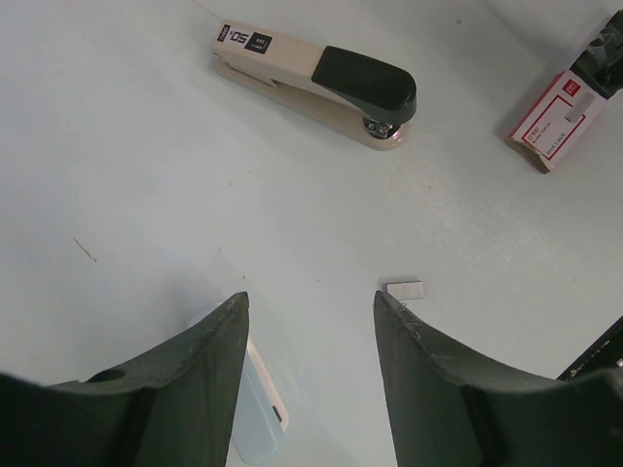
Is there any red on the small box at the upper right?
Yes, the box has red markings on it.
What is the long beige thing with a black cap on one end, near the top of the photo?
It is a stapler.
Checking: how far is point x=83, y=162 from my camera right now in m? Return JSON.
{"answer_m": 0.287}
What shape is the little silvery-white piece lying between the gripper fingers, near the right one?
It is a small rectangle.
What depth does the camera see the loose staple strip located at x=406, y=288 at in m? Return JSON.
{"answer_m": 0.279}
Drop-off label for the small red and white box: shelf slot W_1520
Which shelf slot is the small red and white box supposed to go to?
Shelf slot W_1520
